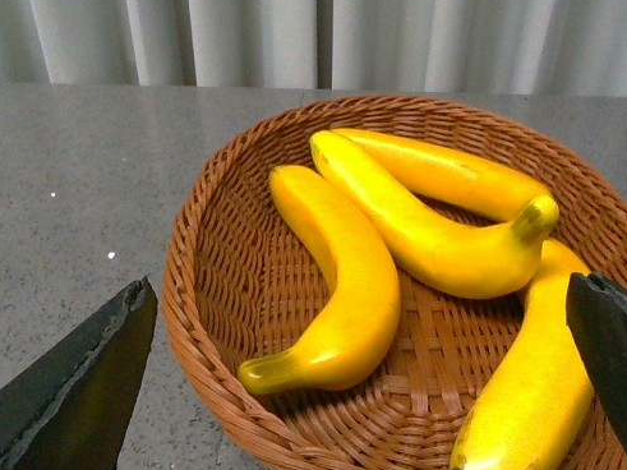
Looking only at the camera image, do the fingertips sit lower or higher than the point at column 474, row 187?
lower
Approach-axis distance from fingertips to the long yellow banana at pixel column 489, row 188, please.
21.3 cm
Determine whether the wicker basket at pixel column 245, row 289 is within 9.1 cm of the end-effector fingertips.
no
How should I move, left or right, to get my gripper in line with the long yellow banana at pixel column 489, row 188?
right
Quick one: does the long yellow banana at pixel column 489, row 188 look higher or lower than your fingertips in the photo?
higher
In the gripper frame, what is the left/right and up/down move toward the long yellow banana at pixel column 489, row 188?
right by 11.5 cm, then down by 10.8 cm
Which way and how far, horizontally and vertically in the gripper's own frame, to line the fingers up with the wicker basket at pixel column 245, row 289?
left by 4.3 cm, then down by 13.9 cm
